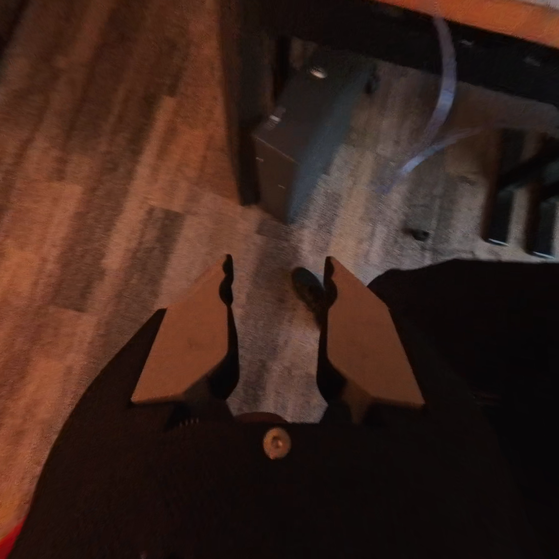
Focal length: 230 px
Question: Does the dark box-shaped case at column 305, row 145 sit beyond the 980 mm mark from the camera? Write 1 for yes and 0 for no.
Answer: 0

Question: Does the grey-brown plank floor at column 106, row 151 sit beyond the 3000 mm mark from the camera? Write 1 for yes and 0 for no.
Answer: 0

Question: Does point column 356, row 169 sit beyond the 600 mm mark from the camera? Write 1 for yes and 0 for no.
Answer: 1

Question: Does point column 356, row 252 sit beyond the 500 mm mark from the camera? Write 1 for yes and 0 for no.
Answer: 1

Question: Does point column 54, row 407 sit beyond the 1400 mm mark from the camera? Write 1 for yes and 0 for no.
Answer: 0

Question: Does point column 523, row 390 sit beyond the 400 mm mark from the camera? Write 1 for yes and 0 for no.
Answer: 0

